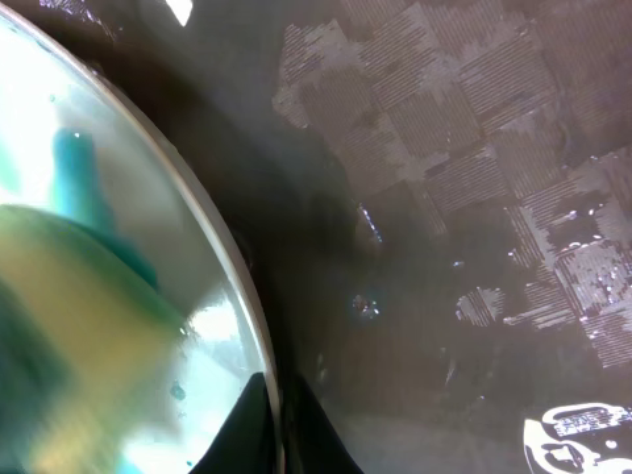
Quick one: depth of point column 49, row 127? Roughly is fine.
10 centimetres
Point column 49, row 127 to point column 125, row 146, how far? Roughly is fine.
2 centimetres
What is the distance between the camera and point column 232, row 340? Roughly is fine.
11 centimetres
